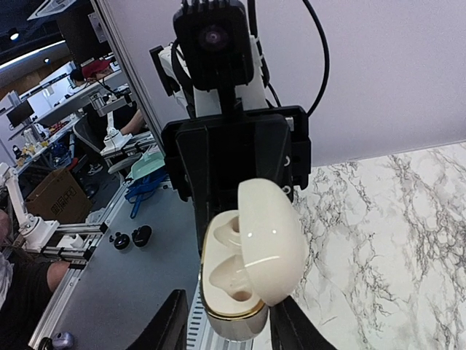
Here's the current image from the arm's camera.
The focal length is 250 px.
Give the distance from the end effector fingertips to the charging case seen at (255,243).
A. 6.1 cm
B. 4.1 cm
B. 4.1 cm
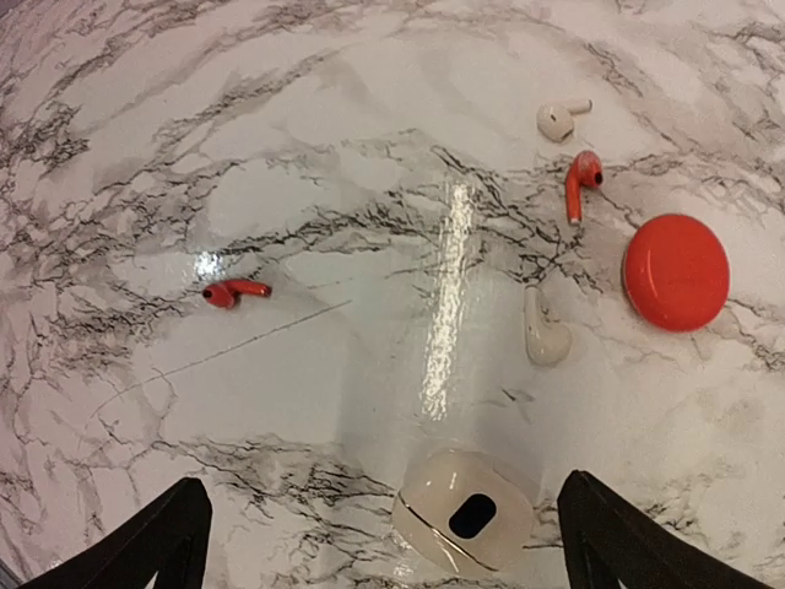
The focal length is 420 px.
Give the distance from the end effector fingertips to the cream charging case seen at (461,512).
A. 10.5 cm
B. 4.0 cm
C. 2.5 cm
D. 6.5 cm
D. 6.5 cm
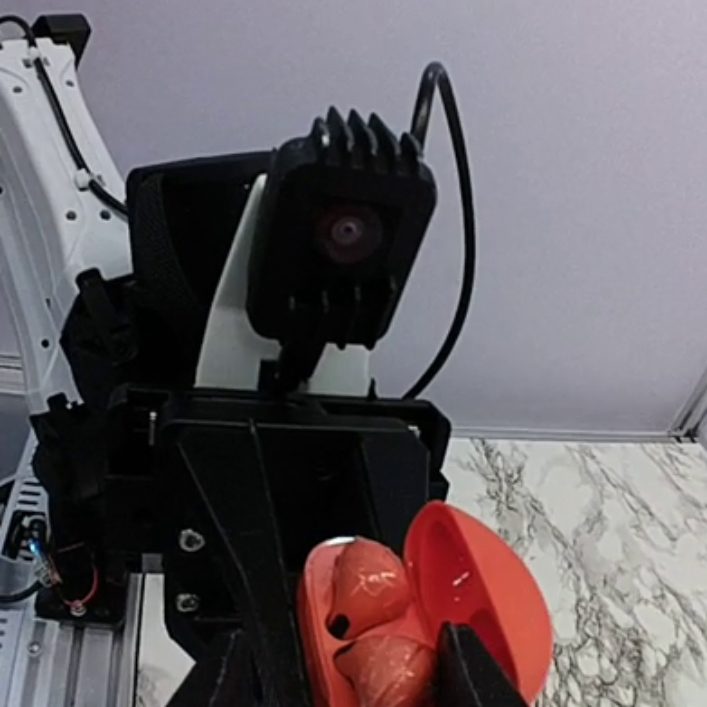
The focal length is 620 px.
Give the distance from the end effector fingertips to the earbud seen at (373,590).
1.4 cm
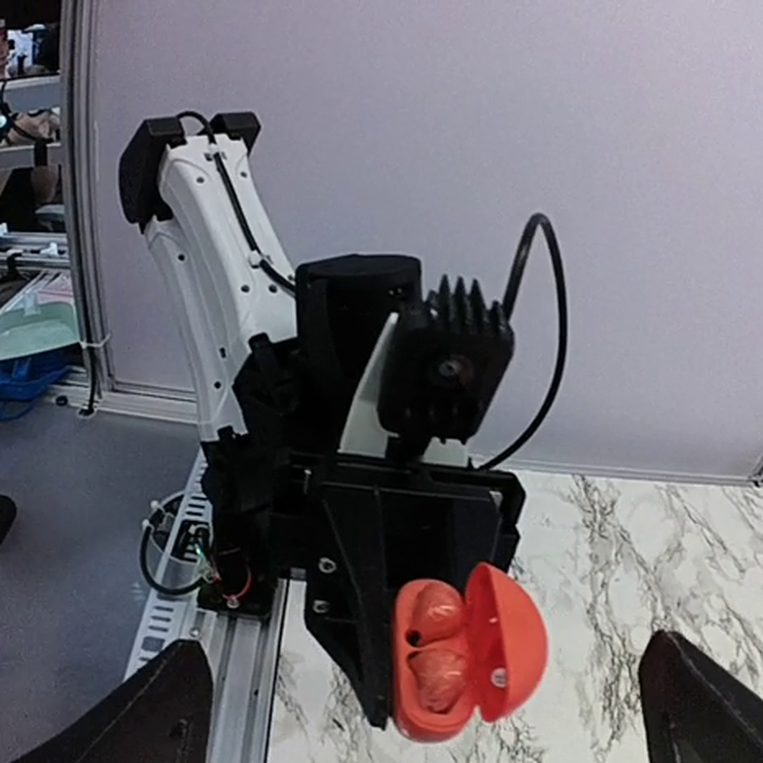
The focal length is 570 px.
Give the distance from the end effector fingertips to the small red plastic charging case seen at (500,639).
A. 14.9 cm
B. 7.7 cm
C. 2.0 cm
D. 3.9 cm
D. 3.9 cm
